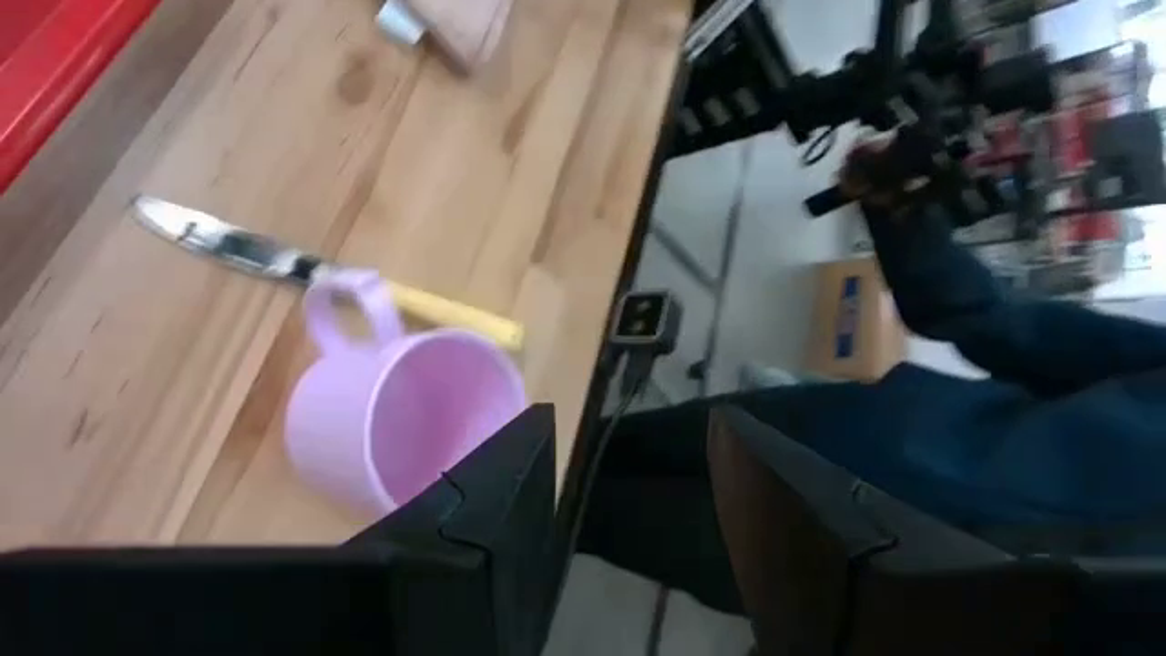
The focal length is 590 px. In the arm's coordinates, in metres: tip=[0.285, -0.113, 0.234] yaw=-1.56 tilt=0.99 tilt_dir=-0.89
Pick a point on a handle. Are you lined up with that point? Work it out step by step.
Handle: at (367, 292)
Spot straight below the gripper: (197, 444)
Gap right in the image: about 0.032 m
Gap up in the image: about 0.062 m
Image right, in the arm's axes = (cos(yaw), sin(yaw)) = (cos(-1.56), sin(-1.56)) = (0.011, -1.000)
Image up, in the arm's axes = (-sin(yaw), cos(yaw)) = (1.000, 0.011)
Move = gap right * image right + gap up * image up = 0.032 * (0.011, -1.000) + 0.062 * (1.000, 0.011) = (0.062, -0.031) m
Target = tip + move = (0.285, -0.113) + (0.062, -0.031) = (0.347, -0.144) m
Distance to move = sqrt(0.062^2 + (-0.031)^2) = 0.069 m
Lined up (within 0.02 m)? 0.069 >= 0.02, so no
